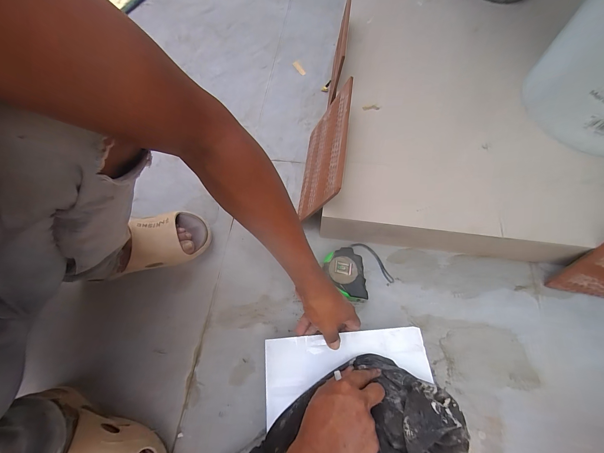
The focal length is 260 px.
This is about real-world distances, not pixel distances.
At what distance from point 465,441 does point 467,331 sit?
0.544ft

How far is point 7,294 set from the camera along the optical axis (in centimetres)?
29.6

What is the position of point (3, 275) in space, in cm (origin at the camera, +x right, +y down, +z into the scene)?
(-30.9, 5.1, 27.2)

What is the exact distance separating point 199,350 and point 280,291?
177 mm

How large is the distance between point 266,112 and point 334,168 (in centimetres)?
35.9

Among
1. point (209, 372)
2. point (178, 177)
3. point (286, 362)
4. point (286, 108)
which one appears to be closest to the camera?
point (286, 362)

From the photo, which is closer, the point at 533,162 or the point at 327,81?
the point at 533,162

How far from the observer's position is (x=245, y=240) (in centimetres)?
55.1

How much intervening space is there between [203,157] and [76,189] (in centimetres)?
11.4

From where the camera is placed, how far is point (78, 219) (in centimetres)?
26.0

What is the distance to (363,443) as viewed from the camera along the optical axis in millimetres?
299

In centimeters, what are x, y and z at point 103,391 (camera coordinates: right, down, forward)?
(-33.7, 28.1, 44.6)

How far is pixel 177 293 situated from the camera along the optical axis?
0.507 meters

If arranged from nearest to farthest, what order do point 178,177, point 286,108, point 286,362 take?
point 286,362 < point 178,177 < point 286,108

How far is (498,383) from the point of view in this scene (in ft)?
1.412

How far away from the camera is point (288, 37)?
0.781 meters

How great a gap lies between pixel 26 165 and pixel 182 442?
449mm

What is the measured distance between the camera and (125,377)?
0.455 m

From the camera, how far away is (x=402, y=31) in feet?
2.180

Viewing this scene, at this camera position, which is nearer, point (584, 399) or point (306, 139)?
point (584, 399)

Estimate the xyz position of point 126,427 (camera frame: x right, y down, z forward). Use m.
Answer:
(-0.273, 0.312, 0.407)

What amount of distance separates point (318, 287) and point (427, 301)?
0.846 feet

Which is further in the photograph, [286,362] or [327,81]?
[327,81]
